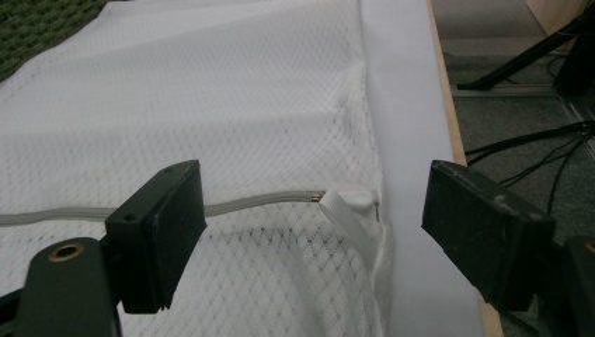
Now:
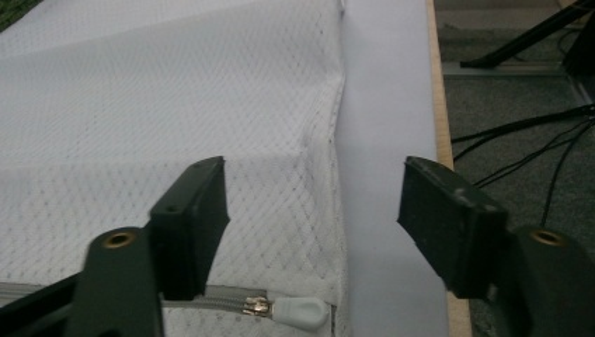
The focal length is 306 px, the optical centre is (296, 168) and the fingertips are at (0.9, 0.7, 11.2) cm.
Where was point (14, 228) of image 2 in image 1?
[109, 170]
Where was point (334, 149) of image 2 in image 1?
[367, 105]
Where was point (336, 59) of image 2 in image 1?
[359, 50]
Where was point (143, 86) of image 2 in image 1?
[196, 76]
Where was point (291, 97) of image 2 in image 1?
[323, 79]
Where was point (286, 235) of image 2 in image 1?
[333, 163]
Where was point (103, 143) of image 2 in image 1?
[167, 116]
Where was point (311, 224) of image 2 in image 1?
[352, 156]
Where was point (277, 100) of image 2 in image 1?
[312, 81]
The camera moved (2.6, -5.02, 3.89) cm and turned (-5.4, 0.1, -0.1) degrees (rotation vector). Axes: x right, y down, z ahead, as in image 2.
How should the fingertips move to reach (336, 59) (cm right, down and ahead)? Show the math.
Same point in image 1: (359, 50)
Lens distortion: small
With the camera's turn undone = (359, 50) rotated by (5.4, -0.1, 0.1) degrees = (361, 16)
Parallax in y = 16 - 59 = -43 px
Pixels from centre = 16 - 168 = -152 px
Depth = (focal length * move down - pixels from centre * move ahead) / parallax = (306 * (-5.02) - (-152) * 3.89) / (-43) = (-1536.12 - (-591.28)) / (-43) = -944.84 / (-43) = 22.0 cm
Right of the camera = (x - centre x) * depth / focal length = (336 - 296) * 22.0 / 306 = 2.9 cm
Down from the camera = (y - centre y) * depth / focal length = (59 - 168) * 22.0 / 306 = -7.8 cm
Offset = (right, down, depth) - fingertips = (2.9, -7.8, 22.0) - (0.9, 0.7, 11.2) = (2.0, -8.5, 10.8) cm
Between the fingers? no
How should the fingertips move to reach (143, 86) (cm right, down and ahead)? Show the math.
Same point in image 1: (196, 76)
Lens distortion: small
With the camera's turn undone = (196, 76) rotated by (5.4, -0.1, 0.1) degrees = (192, 43)
Parallax in x = 192 - 143 = 49 px
Pixels from centre = 192 - 296 = -104 px
Depth = (focal length * move right - pixels from centre * move ahead) / parallax = (306 * 2.6 - (-104) * 3.89) / 49 = (795.6 - (-404.56)) / 49 = 1200.16 / 49 = 24.5 cm
Right of the camera = (x - centre x) * depth / focal length = (143 - 296) * 24.5 / 306 = -12.2 cm
Down from the camera = (y - centre y) * depth / focal length = (86 - 168) * 24.5 / 306 = -6.6 cm
Offset = (right, down, depth) - fingertips = (-12.2, -6.6, 24.5) - (0.9, 0.7, 11.2) = (-13.1, -7.3, 13.3) cm
Between the fingers? no
